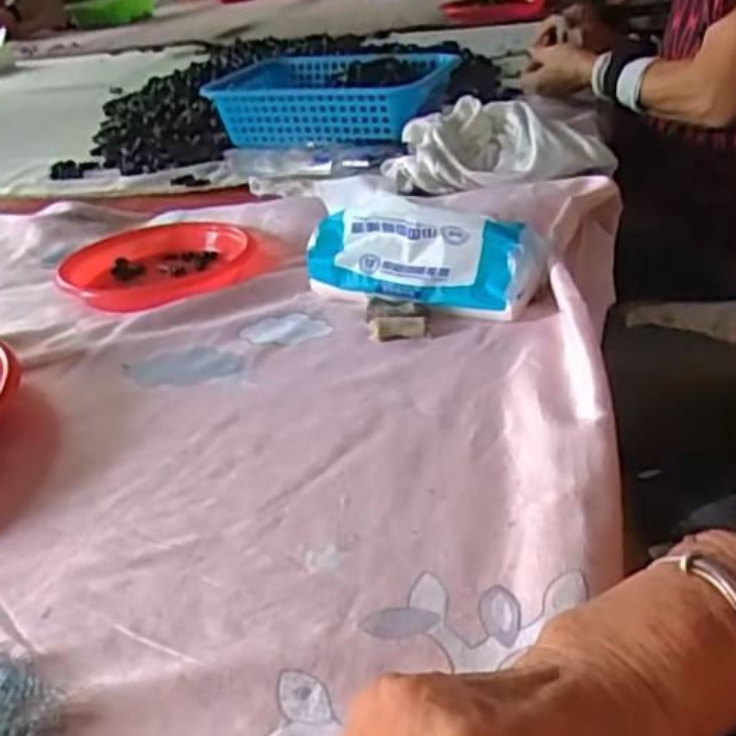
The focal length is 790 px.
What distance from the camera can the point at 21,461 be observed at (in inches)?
17.35

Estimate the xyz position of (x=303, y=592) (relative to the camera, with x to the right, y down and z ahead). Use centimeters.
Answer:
(-2.8, 9.8, 34.5)

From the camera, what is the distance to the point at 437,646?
31.1 cm

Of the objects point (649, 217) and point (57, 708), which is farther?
point (649, 217)

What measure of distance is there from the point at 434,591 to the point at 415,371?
0.186 m

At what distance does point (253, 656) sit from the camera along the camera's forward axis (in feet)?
1.036

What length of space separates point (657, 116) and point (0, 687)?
992 millimetres

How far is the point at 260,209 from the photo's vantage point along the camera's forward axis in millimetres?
737

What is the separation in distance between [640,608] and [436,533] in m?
0.128

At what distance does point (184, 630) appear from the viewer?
335 mm

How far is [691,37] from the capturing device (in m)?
0.911

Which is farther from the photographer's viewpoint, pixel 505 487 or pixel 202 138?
pixel 202 138

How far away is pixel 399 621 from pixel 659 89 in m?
0.860

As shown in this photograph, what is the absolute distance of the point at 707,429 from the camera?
1.176 meters

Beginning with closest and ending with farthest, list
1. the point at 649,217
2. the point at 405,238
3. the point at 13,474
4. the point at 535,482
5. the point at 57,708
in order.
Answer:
1. the point at 57,708
2. the point at 535,482
3. the point at 13,474
4. the point at 405,238
5. the point at 649,217

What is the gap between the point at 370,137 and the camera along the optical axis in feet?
3.380

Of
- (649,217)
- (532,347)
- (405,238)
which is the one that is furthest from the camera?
(649,217)

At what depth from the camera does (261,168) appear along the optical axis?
0.944 m

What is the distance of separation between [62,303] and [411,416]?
1.096 ft

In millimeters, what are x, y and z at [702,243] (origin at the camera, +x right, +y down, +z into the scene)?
(439, -164, 1046)

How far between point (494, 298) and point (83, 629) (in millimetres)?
330

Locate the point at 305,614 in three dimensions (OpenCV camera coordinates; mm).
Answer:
(-26, 103, 334)
